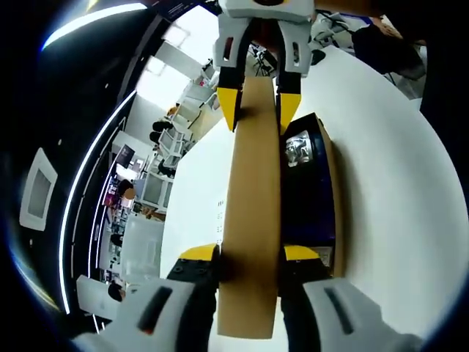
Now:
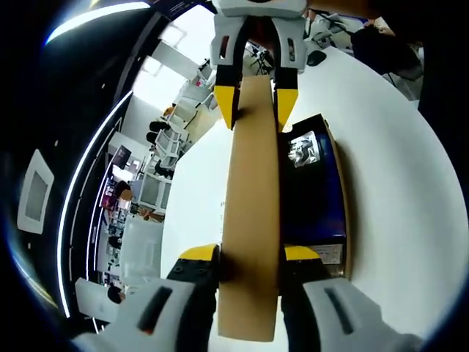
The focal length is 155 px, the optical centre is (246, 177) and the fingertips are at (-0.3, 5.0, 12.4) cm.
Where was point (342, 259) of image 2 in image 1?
[331, 262]
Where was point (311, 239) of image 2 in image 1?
[303, 240]
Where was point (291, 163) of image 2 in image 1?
[285, 162]
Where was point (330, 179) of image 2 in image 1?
[322, 178]
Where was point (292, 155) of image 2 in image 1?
[286, 154]
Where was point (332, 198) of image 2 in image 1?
[323, 198]
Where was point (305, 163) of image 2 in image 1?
[298, 162]
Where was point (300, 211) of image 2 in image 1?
[291, 211]
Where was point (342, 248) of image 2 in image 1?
[332, 251]
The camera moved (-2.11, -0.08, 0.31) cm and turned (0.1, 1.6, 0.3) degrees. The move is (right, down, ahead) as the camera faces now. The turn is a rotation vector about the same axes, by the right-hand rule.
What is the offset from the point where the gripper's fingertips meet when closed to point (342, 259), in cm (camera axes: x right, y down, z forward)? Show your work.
In image 1: (331, 262)
Lens distortion: too large to triangulate
Estimated depth ≈ 15.6 cm
Right of the camera ≈ 12.9 cm
Down from the camera ≈ 11.0 cm
From the fingertips = (right, down, depth) - fingertips = (12.9, 11.0, 15.6) - (-0.3, 5.0, 12.4) = (13.2, 6.0, 3.2) cm
Between the fingers? no
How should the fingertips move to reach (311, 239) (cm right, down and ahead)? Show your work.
In image 1: (303, 240)
Lens distortion: too large to triangulate
Estimated depth ≈ 20.7 cm
Right of the camera ≈ 9.8 cm
Down from the camera ≈ 9.4 cm
From the fingertips = (right, down, depth) - fingertips = (9.8, 9.4, 20.7) - (-0.3, 5.0, 12.4) = (10.1, 4.4, 8.3) cm
Between the fingers? no
